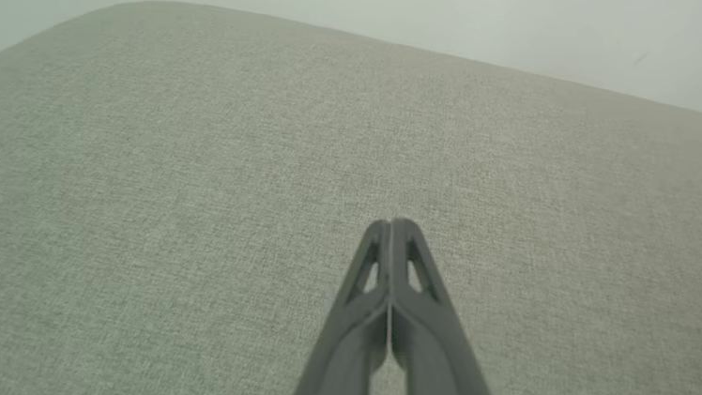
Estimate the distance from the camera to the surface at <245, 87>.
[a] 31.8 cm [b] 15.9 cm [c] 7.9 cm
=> a
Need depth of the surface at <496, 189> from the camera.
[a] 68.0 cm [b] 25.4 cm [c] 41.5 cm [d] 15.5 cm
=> b
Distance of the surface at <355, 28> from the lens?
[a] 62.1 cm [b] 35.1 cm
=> a
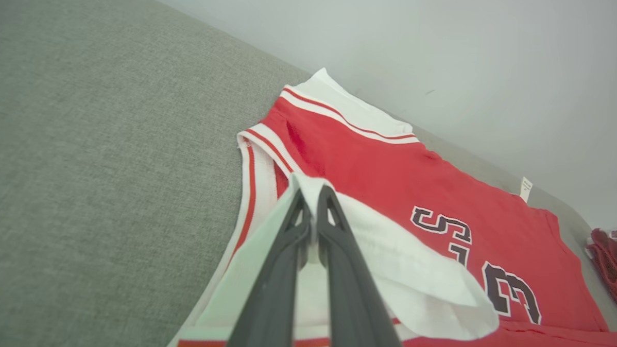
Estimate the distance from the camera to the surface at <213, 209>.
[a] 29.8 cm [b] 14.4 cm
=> b
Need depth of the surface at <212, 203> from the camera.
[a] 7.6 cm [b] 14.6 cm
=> b
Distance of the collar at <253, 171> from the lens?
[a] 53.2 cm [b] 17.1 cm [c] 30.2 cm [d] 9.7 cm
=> b
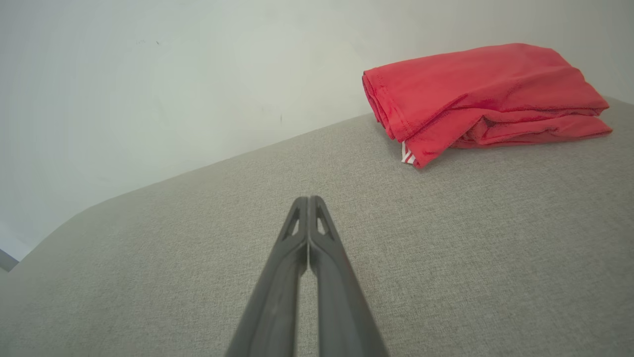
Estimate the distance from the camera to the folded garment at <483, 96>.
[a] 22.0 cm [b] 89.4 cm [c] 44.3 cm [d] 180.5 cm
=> a
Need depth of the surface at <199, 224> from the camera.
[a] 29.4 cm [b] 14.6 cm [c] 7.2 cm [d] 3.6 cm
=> a
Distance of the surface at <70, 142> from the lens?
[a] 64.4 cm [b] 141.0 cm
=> a
